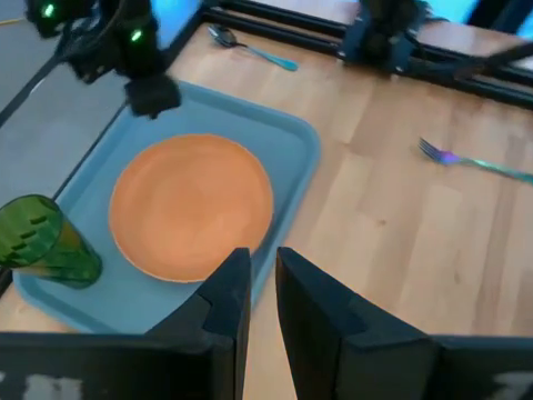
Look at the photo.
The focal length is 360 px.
What is the two-direction offset between the gripper axis and the tray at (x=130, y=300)? Round it. Tell me briefly.
=> Shift it 15 centimeters to the left and 25 centimeters down.
Q: how far are the fingertips from the green cup? Round it. Tell me briefly.
=> Around 37 centimeters, I'd say.
The tray — how far ahead of the fingertips along the approach axis? Round it. Tell me briefly.
=> 34 centimeters forward.
